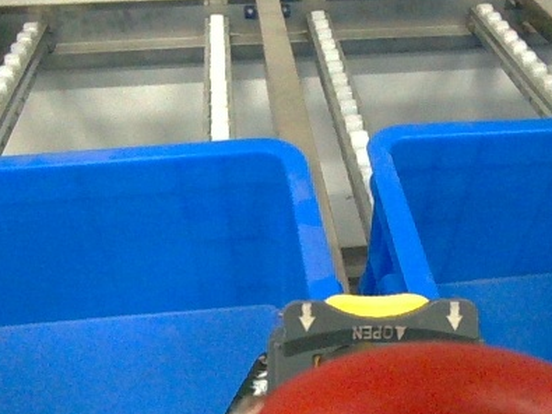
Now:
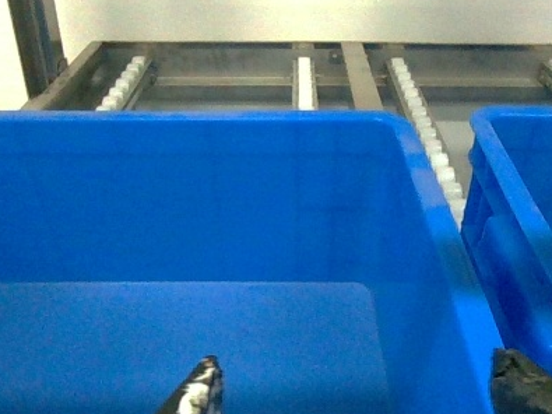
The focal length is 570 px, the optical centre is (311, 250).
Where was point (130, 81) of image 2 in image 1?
[22, 56]
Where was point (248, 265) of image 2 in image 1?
[148, 299]
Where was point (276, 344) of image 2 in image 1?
[182, 387]
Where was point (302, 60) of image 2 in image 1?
[215, 19]
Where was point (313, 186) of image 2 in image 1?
[207, 221]
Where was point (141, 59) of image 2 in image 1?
[34, 26]
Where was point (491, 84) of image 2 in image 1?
[418, 34]
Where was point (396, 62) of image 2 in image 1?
[316, 16]
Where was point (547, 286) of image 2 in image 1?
hidden
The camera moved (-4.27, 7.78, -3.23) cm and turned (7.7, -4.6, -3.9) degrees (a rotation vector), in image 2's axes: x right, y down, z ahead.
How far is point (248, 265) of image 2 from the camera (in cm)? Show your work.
In image 1: (148, 299)
Lens distortion: small
Corrected for the turn = (148, 299) rotated by (-7.7, 4.6, 3.9) degrees = (188, 366)
Disparity in y = 366 - 265 = 101 px
Pixels from centre = 366 - 250 = 116 px
Depth = (focal length × move down - pixels from centre × move ahead) / disparity = (570 × 7.78 - 116 × (-3.23)) / 101 = (4434.6 - (-374.68)) / 101 = 4809.28 / 101 = 47.6 cm
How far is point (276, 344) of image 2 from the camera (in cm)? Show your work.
In image 1: (182, 387)
Lens distortion: small
Corrected for the turn = (182, 387) rotated by (-7.7, 4.6, 3.9) degrees = (213, 460)
Disparity in y = 460 - 344 = 116 px
Pixels from centre = 460 - 250 = 210 px
Depth = (focal length × move down - pixels from centre × move ahead) / disparity = (570 × 7.78 - 210 × (-3.23)) / 116 = (4434.6 - (-678.3)) / 116 = 5112.9 / 116 = 44.1 cm
